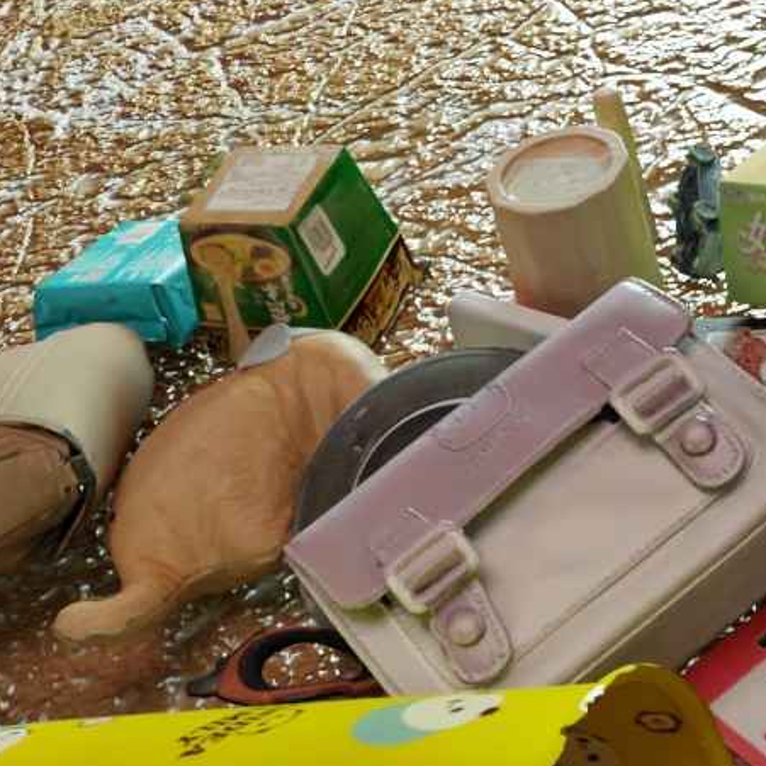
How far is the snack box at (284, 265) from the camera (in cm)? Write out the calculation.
Endpoints: (184, 252), (410, 252)
Real size: about 13.5 cm
Size in the image = 410 - 184 = 226 px
Focal length: about 1560 px
Depth = focal length * real size / size in the image = 1560 * 13.5 / 226 = 93.2 cm
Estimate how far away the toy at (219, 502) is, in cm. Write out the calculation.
Endpoints: (308, 328), (136, 635)
Real size: about 18.3 cm
Size in the image = sqrt((308 - 136)^2 + (635 - 328)^2) = 352 px
Depth = focal length * real size / size in the image = 1560 * 18.3 / 352 = 81.1 cm
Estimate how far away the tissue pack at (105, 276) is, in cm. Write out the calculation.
Endpoints: (32, 302), (196, 303)
Real size: about 10.2 cm
Size in the image = sqrt((196 - 32)^2 + (303 - 302)^2) = 164 px
Depth = focal length * real size / size in the image = 1560 * 10.2 / 164 = 97.0 cm
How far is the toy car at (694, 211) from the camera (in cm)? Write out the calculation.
Endpoints: (697, 144), (697, 279)
Real size: about 7.8 cm
Size in the image = 279 - 144 = 135 px
Depth = focal length * real size / size in the image = 1560 * 7.8 / 135 = 90.1 cm
